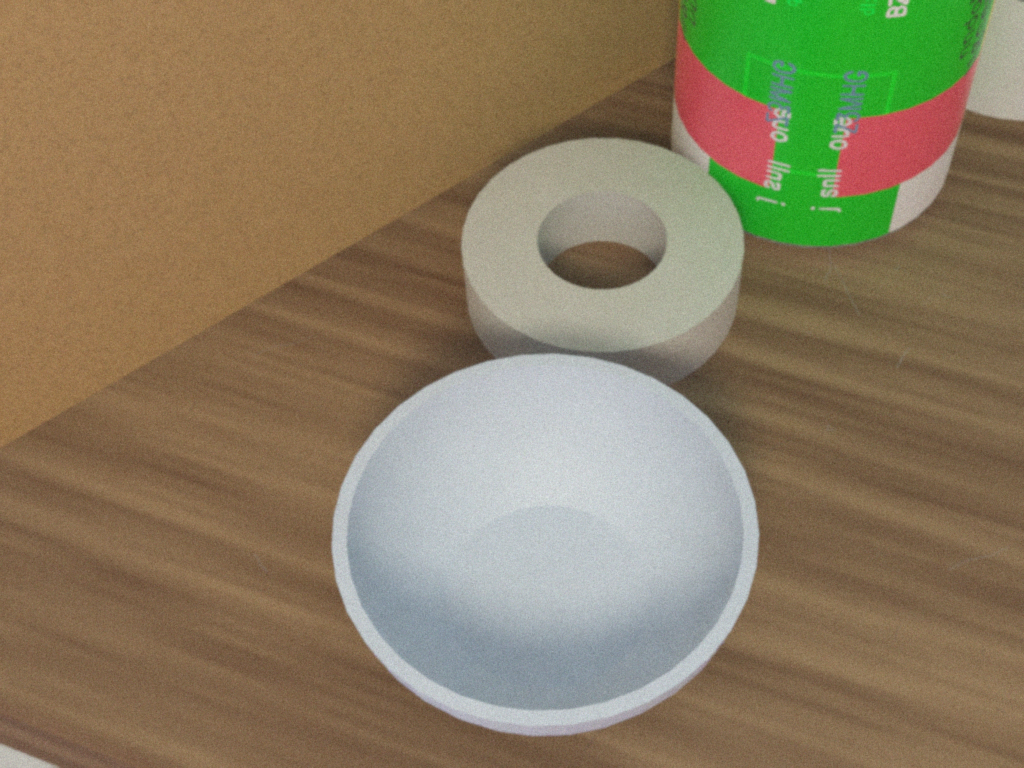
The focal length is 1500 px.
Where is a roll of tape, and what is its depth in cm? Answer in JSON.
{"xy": [611, 208], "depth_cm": 38.2}
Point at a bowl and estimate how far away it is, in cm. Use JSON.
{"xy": [545, 543], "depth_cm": 33.6}
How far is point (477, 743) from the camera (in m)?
0.31
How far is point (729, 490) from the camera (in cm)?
31.1
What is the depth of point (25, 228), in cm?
32.2
